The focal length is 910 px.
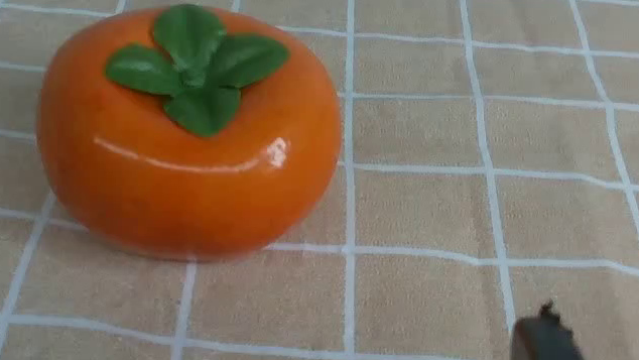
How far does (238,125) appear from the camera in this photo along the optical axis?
0.797 feet

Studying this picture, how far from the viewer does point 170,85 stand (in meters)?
0.247

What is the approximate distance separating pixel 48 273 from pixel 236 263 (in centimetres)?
5.5

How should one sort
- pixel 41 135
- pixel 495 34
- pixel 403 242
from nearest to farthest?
1. pixel 41 135
2. pixel 403 242
3. pixel 495 34

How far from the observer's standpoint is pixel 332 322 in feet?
0.856

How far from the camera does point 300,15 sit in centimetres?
37.1

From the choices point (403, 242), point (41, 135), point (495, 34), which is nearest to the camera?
point (41, 135)

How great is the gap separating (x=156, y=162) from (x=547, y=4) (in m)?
0.219

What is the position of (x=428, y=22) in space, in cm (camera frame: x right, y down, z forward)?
(4.5, -6.4, 37.4)

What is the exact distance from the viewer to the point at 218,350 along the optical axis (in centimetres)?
25.1

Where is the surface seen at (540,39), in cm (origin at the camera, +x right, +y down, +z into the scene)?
(8.9, -5.6, 37.1)

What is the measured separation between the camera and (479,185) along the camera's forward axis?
0.307 metres

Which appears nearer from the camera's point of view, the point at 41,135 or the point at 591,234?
the point at 41,135

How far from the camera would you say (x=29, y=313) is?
25.4cm

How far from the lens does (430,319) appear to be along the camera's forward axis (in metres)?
0.265

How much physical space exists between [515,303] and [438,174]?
0.056 m

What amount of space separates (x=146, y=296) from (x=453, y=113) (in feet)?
0.441

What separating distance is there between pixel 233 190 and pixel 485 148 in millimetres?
114

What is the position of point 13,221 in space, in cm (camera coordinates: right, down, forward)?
(-9.3, 1.3, 27.7)

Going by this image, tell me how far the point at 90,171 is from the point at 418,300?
101 mm

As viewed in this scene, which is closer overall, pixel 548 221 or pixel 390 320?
pixel 390 320

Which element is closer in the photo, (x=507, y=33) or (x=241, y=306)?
(x=241, y=306)

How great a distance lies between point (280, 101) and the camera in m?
0.250
